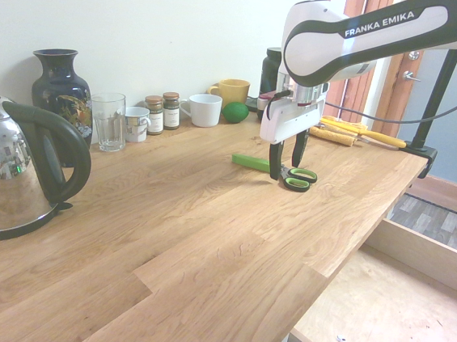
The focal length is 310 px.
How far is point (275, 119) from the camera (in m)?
0.584
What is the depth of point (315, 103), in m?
0.688
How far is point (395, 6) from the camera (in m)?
0.381
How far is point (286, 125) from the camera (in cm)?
61.8
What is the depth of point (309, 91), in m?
0.600
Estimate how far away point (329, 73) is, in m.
0.458
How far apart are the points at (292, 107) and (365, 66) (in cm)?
14.4
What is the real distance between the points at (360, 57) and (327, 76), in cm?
5.3
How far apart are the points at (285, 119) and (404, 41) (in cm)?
25.7
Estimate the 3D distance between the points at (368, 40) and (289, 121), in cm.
23.5
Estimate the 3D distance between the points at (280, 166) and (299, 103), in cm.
13.7
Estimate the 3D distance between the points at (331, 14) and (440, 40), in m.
0.213
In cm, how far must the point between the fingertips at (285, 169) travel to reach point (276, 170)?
5.3
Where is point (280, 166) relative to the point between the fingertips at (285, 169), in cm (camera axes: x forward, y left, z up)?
-4.9, 2.5, 1.0
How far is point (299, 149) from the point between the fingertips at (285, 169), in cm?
5.7
